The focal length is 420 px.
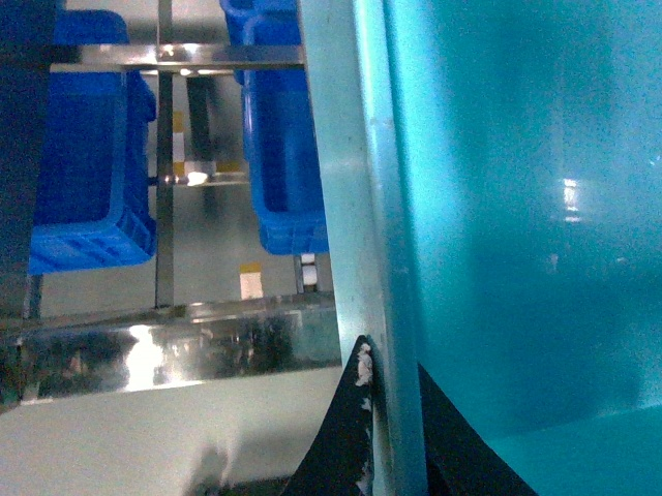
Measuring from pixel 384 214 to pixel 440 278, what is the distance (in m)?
0.12

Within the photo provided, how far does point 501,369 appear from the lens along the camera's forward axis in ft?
0.55

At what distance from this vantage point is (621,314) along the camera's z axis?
18.4 centimetres

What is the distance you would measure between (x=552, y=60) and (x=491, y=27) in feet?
0.10

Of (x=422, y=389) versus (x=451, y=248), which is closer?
(x=422, y=389)

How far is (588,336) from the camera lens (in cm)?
18.0

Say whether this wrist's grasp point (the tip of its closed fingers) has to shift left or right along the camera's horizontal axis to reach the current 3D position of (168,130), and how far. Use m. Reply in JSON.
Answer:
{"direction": "left", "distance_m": 0.294}

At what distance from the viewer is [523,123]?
170 mm

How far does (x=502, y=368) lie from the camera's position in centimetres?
16.8

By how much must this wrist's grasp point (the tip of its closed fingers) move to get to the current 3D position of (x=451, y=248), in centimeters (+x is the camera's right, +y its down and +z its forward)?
(3.6, -2.6, 6.8)

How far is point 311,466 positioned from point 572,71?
7.47 inches

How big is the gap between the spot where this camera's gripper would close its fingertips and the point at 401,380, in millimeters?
30

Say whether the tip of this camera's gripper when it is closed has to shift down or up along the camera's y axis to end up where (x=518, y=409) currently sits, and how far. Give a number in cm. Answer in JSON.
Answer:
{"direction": "down", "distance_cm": 4.0}

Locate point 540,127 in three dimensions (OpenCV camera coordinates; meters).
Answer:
(0.083, -0.053, 0.172)

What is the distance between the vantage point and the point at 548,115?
0.17 meters

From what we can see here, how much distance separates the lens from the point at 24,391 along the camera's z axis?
0.730 feet

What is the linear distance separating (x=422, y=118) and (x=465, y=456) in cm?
12.9

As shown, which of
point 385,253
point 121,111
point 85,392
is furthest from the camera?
point 121,111

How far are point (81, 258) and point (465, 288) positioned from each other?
0.54 m

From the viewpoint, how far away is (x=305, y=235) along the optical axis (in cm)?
56.2

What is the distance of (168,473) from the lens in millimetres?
795

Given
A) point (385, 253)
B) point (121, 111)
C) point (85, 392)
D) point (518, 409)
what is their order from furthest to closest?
1. point (121, 111)
2. point (85, 392)
3. point (518, 409)
4. point (385, 253)

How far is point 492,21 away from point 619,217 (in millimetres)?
101

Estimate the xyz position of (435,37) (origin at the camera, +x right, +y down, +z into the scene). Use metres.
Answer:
(0.038, -0.086, 0.164)

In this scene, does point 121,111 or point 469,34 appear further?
point 121,111

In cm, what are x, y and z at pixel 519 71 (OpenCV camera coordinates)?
(7.5, -7.6, 17.2)

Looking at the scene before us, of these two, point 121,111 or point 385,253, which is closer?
point 385,253
